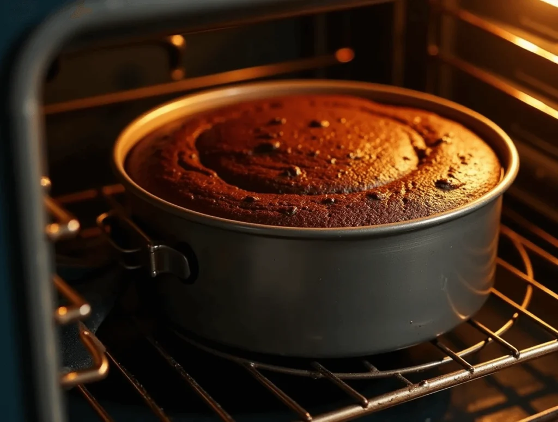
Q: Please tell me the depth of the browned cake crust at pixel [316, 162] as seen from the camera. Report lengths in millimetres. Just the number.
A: 734
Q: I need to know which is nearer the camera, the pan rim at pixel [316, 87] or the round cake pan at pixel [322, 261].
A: round cake pan
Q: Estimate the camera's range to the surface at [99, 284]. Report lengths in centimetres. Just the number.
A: 74.3
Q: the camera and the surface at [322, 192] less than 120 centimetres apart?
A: yes
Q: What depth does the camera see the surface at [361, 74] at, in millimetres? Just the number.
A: 938
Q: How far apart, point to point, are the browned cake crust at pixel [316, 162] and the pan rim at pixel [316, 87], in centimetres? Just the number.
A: 13.1
